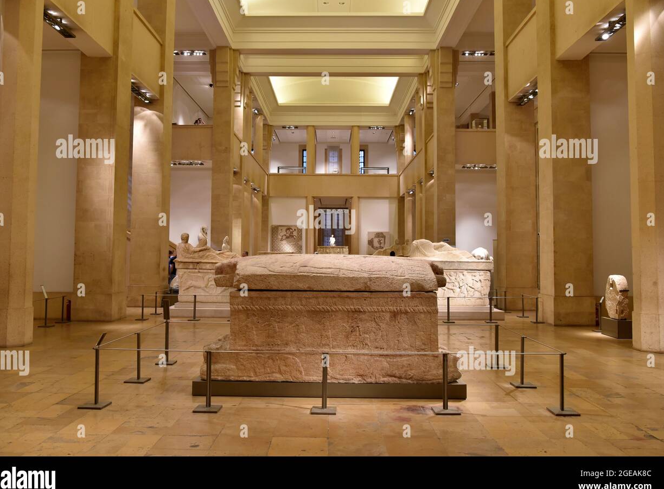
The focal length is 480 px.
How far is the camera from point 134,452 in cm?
324

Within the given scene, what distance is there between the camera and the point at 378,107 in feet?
88.3

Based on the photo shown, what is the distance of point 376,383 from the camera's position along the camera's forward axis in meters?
4.65

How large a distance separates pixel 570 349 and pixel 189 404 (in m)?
5.64

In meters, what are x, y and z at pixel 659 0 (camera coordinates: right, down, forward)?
(4.84, -3.60, 7.21)

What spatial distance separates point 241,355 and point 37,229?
24.9 feet

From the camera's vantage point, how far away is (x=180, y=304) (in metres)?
11.1

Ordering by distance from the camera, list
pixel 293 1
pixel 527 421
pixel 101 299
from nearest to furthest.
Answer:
pixel 527 421 → pixel 101 299 → pixel 293 1

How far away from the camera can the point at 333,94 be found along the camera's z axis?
2601 cm

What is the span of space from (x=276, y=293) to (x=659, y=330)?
5796 mm

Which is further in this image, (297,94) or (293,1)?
(297,94)

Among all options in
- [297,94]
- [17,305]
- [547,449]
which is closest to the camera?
[547,449]

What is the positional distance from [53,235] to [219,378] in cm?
726

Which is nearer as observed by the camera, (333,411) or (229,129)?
(333,411)

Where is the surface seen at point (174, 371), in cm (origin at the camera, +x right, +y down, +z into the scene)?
(-186, 150, 570)

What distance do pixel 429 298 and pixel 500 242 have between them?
8.63m

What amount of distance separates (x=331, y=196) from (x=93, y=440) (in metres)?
23.6

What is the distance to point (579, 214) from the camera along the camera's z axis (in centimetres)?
981

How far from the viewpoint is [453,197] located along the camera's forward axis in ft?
55.0

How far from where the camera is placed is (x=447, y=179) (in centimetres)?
1663

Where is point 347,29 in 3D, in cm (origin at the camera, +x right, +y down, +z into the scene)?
(55, -768, 1731)

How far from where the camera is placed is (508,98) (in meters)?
12.5

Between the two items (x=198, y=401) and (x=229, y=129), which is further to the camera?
(x=229, y=129)
